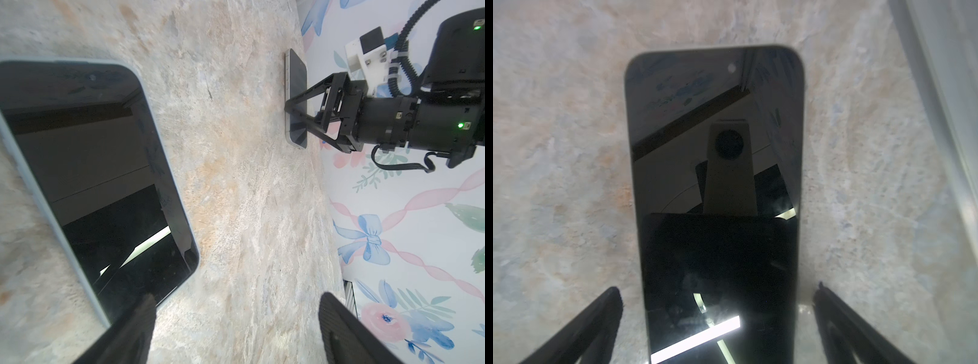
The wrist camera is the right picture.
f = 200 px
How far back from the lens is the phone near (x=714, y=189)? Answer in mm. That's 94 mm.
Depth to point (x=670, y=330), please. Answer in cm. Estimated at 9.7 cm.
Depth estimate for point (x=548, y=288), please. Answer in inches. Somewhere near 3.8 in.
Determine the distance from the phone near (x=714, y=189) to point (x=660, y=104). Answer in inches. ~1.7 in
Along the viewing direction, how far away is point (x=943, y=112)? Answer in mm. Somewhere near 97 mm.
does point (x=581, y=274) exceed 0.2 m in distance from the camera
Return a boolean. false
